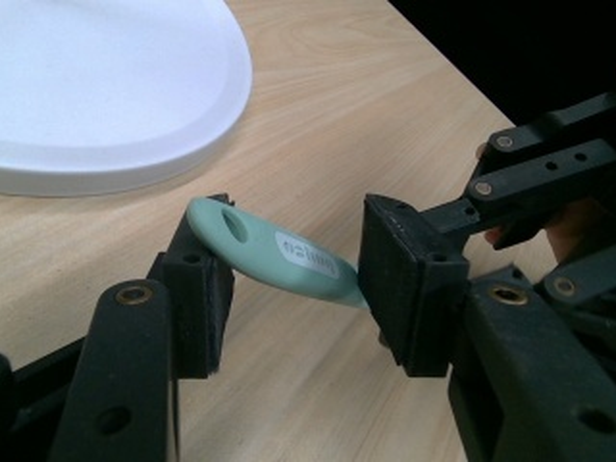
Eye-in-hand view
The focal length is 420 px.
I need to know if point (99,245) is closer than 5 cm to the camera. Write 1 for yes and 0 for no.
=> 0
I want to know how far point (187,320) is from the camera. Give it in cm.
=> about 7.8 cm
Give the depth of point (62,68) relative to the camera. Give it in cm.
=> about 14.9 cm
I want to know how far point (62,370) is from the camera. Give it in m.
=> about 0.066 m
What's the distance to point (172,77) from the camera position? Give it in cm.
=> about 18.1 cm
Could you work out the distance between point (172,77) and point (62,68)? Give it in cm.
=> about 4.6 cm
